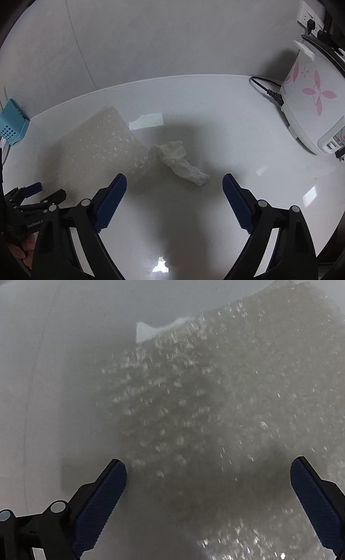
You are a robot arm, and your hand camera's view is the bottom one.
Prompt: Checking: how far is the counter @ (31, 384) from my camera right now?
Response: 5.6 inches

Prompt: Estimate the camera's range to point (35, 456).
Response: 5.0 inches

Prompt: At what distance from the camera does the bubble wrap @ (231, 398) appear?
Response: 5.1 inches

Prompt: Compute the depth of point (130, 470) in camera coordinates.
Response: 4.8 inches

